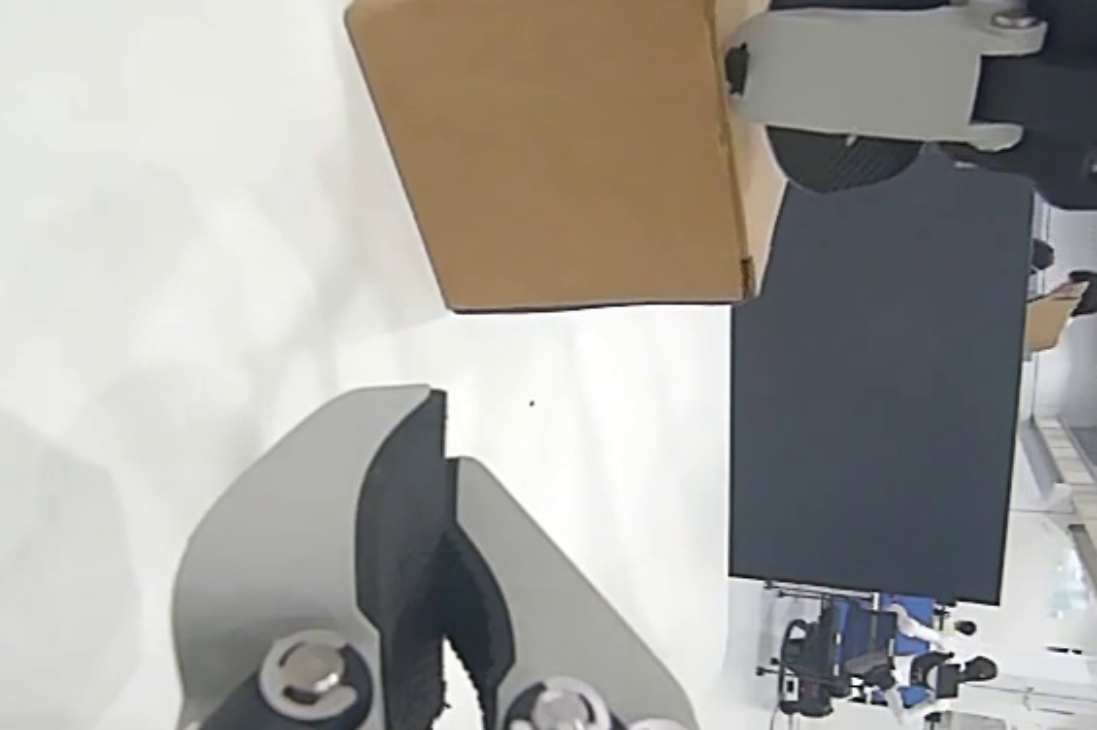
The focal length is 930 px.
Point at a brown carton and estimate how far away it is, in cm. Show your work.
Pixel: (538, 55)
Opposite edges: (368, 84), (723, 70)
Size in pixels = √((723 − 368)² + (84 − 70)²) = 355 px
Actual size ≈ 8.1 cm
Depth = focal length × actual size ÷ size in pixels = 930 × 8.1 ÷ 355 = 21.2 cm
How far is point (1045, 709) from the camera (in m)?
6.102
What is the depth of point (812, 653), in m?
6.086
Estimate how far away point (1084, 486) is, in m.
6.804
